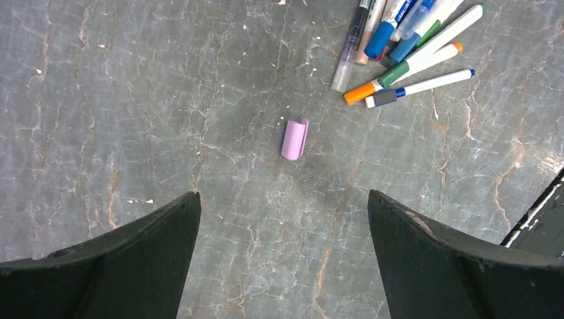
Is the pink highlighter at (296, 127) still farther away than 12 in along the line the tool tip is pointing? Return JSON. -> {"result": false}
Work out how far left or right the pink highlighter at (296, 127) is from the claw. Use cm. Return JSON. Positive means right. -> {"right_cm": 1.3}
